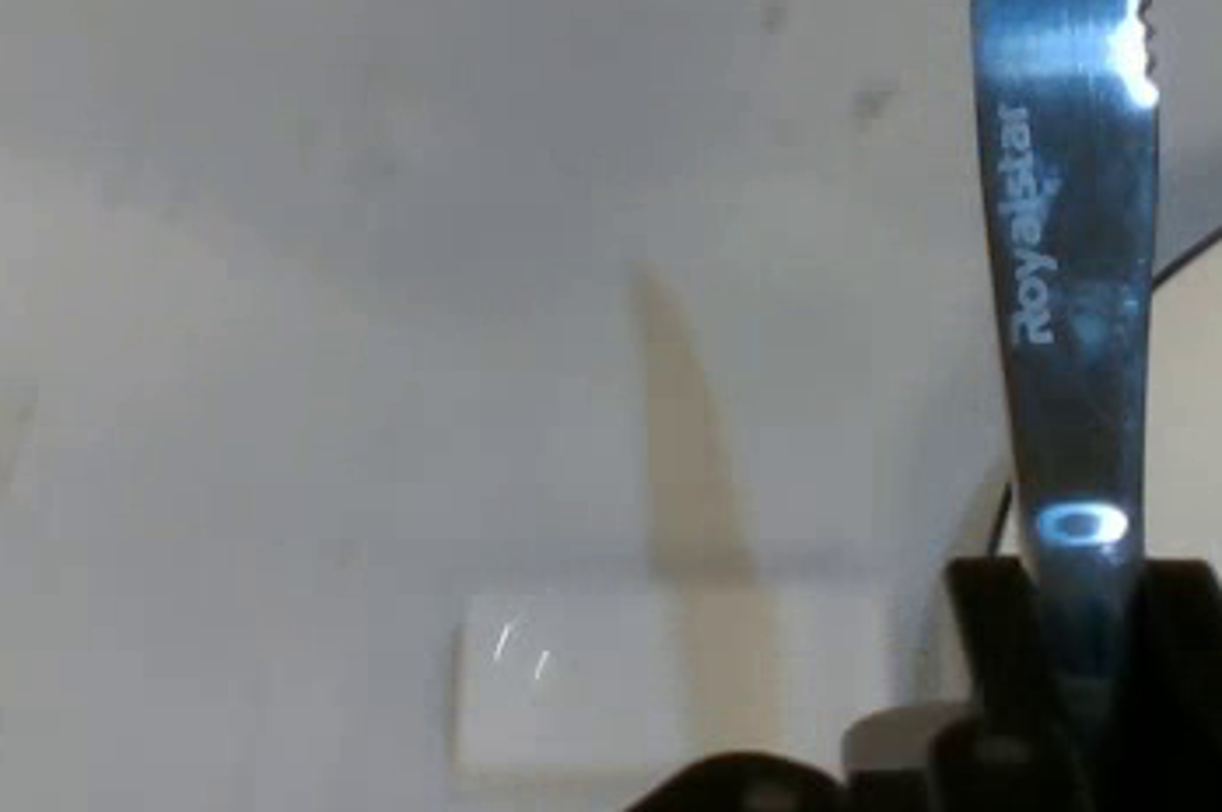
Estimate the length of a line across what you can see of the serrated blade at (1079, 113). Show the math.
Actual size ≈ 1.4 cm
Edge pixels: (979, 120), (1157, 108)
Size in the image = √((1157 - 979)² + (120 - 108)²) = 178 px
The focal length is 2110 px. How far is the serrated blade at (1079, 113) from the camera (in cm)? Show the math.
Depth = focal length × actual size / size in the image = 2110 × 1.4 / 178 = 16.6 cm
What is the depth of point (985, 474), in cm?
37.6
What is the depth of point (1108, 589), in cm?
17.1
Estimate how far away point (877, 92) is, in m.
0.41
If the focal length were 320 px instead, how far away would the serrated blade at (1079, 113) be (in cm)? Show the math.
Depth = focal length × actual size / size in the image = 320 × 1.4 / 178 = 2.5 cm
